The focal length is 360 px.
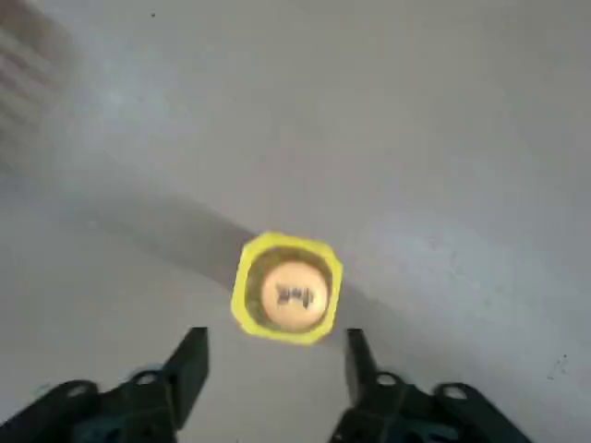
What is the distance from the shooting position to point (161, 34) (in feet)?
1.198

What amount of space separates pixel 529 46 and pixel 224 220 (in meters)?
0.374

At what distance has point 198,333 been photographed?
0.136 meters

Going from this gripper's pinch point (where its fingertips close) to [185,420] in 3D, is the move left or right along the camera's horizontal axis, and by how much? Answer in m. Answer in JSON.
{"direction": "left", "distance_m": 0.029}

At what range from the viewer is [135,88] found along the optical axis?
36.4 cm

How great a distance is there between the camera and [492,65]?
1.246 feet

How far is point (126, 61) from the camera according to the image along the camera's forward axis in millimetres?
364

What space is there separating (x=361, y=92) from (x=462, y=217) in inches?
6.64

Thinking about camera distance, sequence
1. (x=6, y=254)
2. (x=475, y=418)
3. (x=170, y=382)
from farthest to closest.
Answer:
1. (x=6, y=254)
2. (x=170, y=382)
3. (x=475, y=418)

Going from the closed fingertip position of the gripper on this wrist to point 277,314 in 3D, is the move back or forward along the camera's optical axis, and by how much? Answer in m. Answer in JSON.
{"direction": "forward", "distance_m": 0.035}

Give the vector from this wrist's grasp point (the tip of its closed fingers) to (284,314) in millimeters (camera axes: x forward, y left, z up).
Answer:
(35, -2, 4)

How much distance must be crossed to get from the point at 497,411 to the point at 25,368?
43.1cm

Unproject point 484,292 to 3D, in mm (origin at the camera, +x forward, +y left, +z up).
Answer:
(378, -199, -70)

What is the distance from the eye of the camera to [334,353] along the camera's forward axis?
370 mm

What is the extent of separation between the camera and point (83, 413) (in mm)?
95

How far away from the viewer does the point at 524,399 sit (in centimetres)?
37.9

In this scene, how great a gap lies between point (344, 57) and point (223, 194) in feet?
0.627

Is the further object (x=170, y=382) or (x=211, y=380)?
(x=211, y=380)

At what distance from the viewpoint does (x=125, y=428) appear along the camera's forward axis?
0.077m

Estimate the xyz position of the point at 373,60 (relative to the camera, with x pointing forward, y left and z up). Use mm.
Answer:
(374, -80, 175)

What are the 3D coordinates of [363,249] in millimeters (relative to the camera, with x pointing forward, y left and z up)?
(372, -69, -24)

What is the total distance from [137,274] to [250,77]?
0.766 feet

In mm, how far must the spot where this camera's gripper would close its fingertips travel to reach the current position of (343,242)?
226

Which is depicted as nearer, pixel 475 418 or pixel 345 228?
pixel 475 418

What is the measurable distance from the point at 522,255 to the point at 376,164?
0.606ft

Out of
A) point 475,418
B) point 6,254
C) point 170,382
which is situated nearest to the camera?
point 475,418
